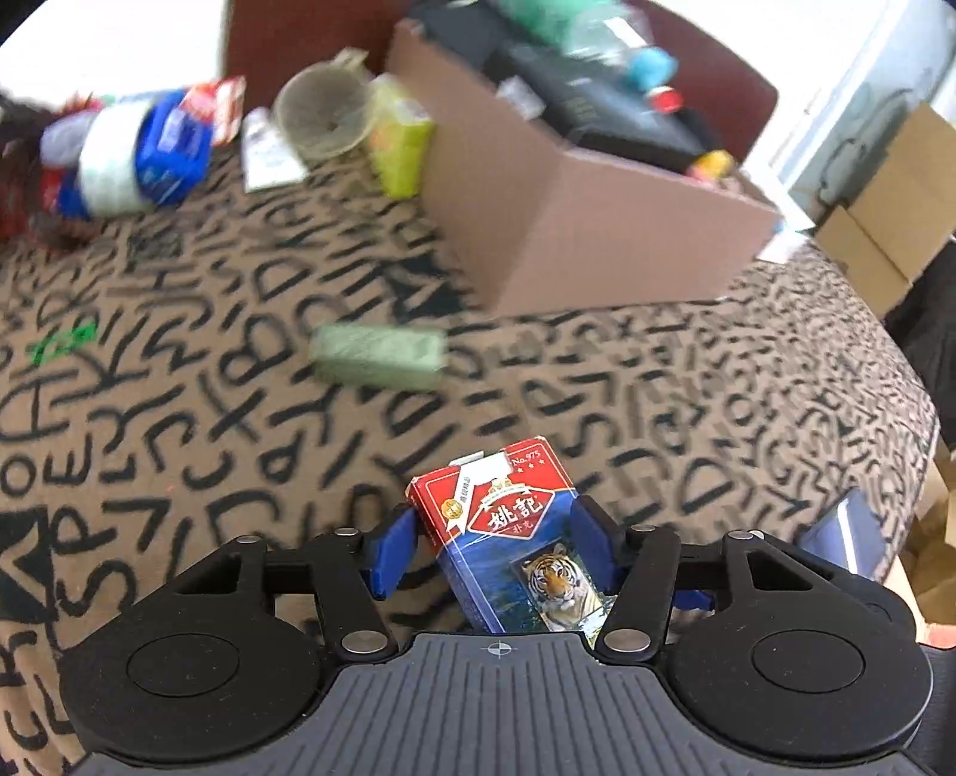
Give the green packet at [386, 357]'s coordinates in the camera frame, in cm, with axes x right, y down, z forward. (-4.8, -2.1, 19.6)
